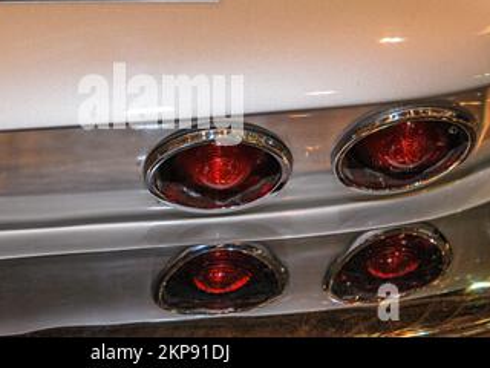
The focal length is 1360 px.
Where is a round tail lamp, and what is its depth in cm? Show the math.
Position in the image: (218, 167)
Opposite edges: (144, 175), (291, 161)
Span in pixels = √((291 − 144)² + (175 − 161)²) = 148 px
Actual span ≈ 12.2 cm
Depth = focal length × actual span ÷ span in pixels = 1360 × 12.2 ÷ 148 = 112.1 cm
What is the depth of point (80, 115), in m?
1.071
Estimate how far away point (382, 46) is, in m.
1.092
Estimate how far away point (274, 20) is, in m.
1.095
